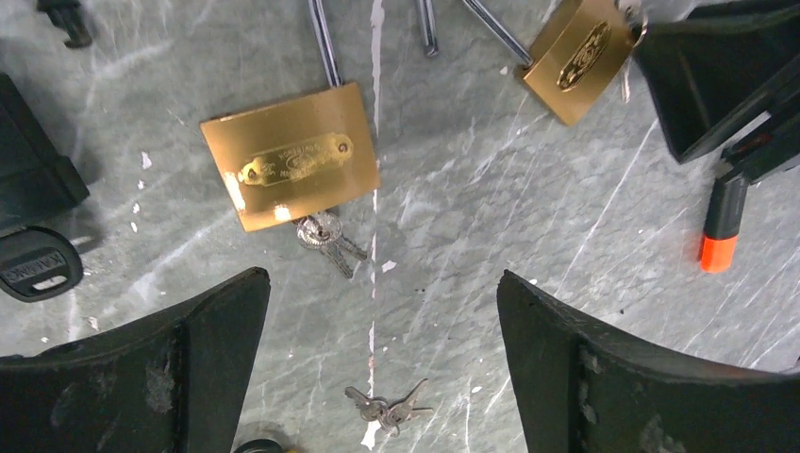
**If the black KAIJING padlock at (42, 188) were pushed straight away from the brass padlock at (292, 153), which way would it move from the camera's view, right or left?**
Left.

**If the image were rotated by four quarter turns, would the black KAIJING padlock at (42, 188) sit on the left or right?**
Left.

